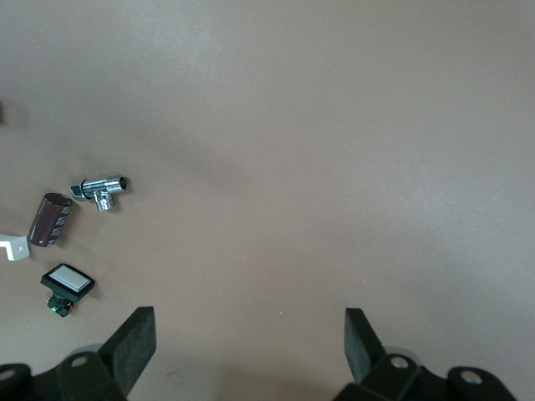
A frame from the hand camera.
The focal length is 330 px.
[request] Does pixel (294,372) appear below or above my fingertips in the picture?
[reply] below
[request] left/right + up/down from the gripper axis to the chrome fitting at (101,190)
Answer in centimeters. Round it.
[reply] left by 18 / up by 6
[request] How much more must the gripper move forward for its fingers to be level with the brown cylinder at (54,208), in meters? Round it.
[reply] 0.21
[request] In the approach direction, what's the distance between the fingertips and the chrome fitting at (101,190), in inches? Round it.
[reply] 8
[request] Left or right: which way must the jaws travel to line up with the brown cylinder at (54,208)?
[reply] left
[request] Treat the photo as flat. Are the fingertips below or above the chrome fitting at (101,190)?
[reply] below
